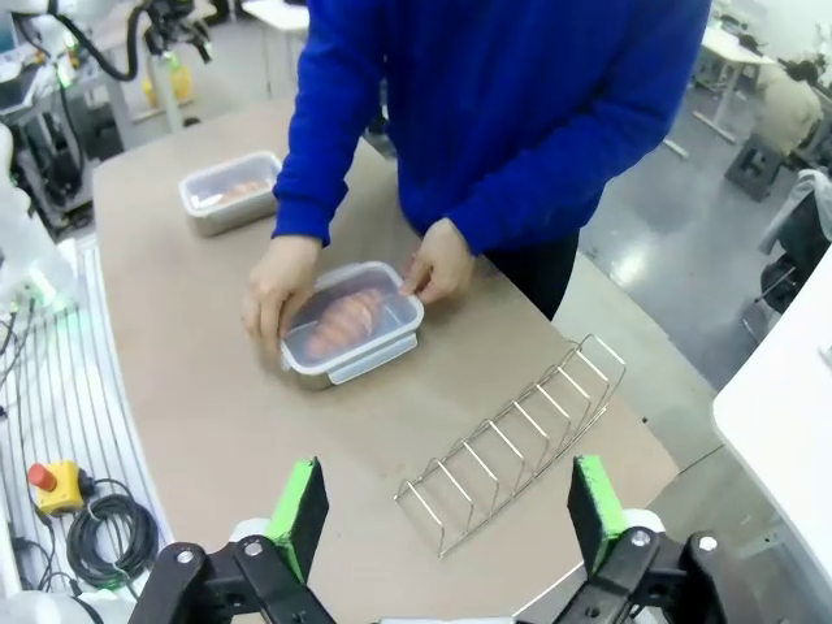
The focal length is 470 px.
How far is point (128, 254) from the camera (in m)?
0.739
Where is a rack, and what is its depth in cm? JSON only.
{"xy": [489, 467], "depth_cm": 54.9}
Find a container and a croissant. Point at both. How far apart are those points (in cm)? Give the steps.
Container: pixel (226, 195), depth: about 77.2 cm
Croissant: pixel (351, 319), depth: about 63.7 cm
Offset in the image plane: about 33.3 cm
Depth offset = 77.2 - 63.7 = 13.5 cm
Total distance = sqrt(offset in the image plane^2 + depth offset^2) = sqrt(33.3^2 + 13.5^2) = 35.9 cm
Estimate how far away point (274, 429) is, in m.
0.566
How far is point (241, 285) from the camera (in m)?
0.705
